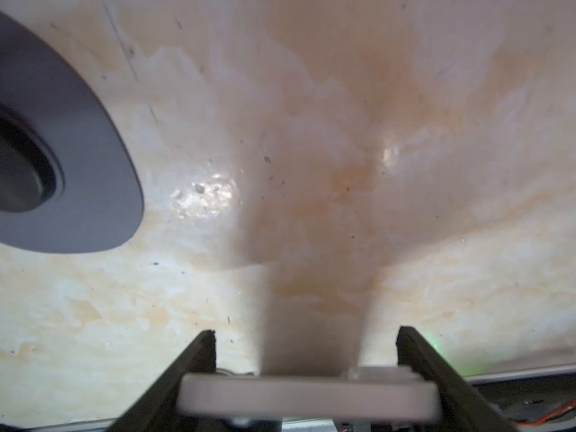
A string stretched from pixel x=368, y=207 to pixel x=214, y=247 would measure 0.067 meters.
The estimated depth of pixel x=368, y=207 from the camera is 0.092 meters.
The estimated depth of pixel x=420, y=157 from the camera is 0.080 meters.
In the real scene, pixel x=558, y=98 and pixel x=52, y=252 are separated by 0.194 meters, point to point.
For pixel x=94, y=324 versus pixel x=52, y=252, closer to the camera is pixel x=52, y=252.
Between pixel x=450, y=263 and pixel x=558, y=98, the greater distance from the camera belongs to pixel x=450, y=263.
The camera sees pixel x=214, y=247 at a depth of 0.108 meters.
